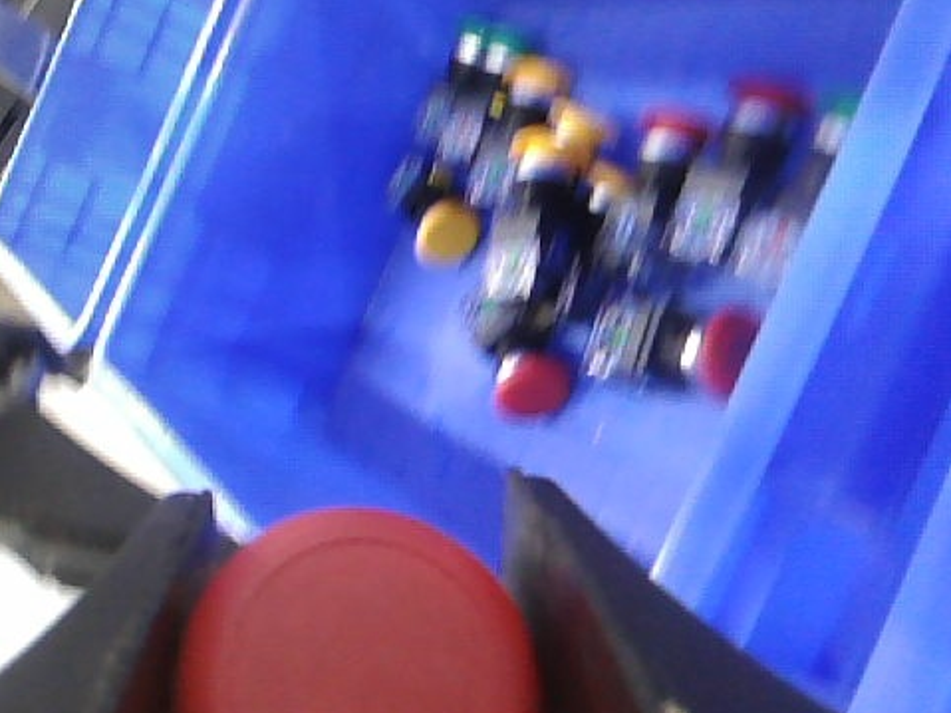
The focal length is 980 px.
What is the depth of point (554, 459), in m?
0.475
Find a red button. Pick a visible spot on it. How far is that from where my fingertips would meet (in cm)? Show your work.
Where the fingertips would meet: at (365, 559), depth: about 11.7 cm
Red button: at (358, 656), depth: about 8.9 cm
Forward = object depth - fingertip depth = 8.9 - 11.7 = -2.8 cm
Right of the fingertips: about -0.1 cm
Down from the fingertips: about 0.1 cm
Distance = sqrt(forward^2 + right^2 + down^2) = sqrt((-2.8)^2 + (-0.1)^2 + 0.1^2) = 2.8 cm
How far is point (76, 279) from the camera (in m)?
0.955
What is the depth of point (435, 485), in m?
0.536
